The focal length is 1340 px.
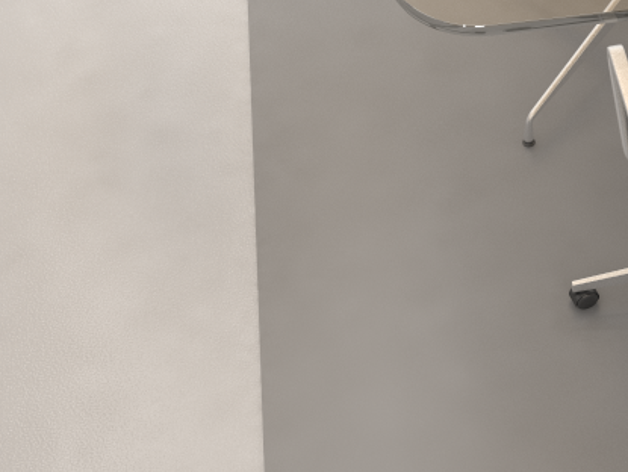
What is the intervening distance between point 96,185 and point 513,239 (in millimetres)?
1049

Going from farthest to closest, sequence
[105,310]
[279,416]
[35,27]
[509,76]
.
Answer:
1. [35,27]
2. [509,76]
3. [105,310]
4. [279,416]

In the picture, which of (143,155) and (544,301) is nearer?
(544,301)

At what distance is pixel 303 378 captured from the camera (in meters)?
2.90

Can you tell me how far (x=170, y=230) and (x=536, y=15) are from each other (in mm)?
1149

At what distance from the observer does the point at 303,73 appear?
11.4 ft

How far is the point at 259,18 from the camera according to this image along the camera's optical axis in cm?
364

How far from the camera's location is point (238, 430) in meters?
2.86

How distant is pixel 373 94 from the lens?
339cm

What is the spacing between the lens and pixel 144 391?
2.95 m

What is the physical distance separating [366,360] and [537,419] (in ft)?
1.28

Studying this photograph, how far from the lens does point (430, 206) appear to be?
3.14 meters

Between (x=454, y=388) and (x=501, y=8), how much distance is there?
82cm

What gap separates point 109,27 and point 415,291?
1.28m

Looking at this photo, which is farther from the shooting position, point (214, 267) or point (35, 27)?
point (35, 27)

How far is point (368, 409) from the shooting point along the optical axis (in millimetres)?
2834

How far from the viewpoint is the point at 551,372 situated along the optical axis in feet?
9.24

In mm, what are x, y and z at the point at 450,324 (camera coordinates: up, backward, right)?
(-191, -2930, 296)

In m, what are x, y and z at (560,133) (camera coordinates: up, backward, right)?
(0.25, -3.22, 0.60)

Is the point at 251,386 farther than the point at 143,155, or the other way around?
the point at 143,155

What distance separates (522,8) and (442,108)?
0.87m

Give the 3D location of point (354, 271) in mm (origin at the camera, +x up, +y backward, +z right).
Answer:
(-80, -3059, 93)

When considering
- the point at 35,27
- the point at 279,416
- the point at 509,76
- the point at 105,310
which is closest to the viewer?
the point at 279,416
